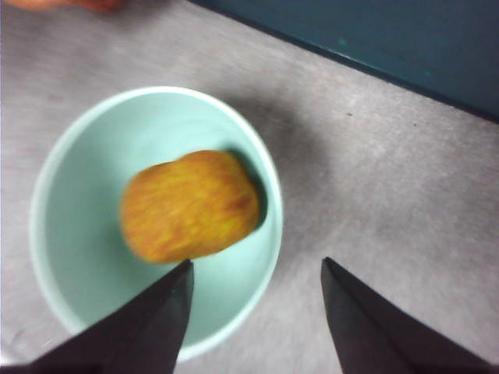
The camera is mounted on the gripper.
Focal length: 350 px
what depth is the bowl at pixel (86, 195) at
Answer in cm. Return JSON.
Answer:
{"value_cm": 19}
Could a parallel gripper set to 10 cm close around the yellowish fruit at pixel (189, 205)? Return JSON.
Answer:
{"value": true}
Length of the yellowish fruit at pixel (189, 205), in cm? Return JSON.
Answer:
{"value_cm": 7}
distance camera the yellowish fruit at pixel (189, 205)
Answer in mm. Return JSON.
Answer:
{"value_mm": 162}
